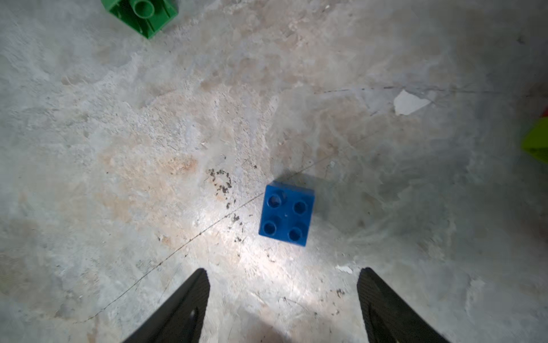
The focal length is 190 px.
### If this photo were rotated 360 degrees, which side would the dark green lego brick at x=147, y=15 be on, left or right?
Left.

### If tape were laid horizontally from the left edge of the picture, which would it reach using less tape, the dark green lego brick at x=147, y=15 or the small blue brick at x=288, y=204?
The dark green lego brick.

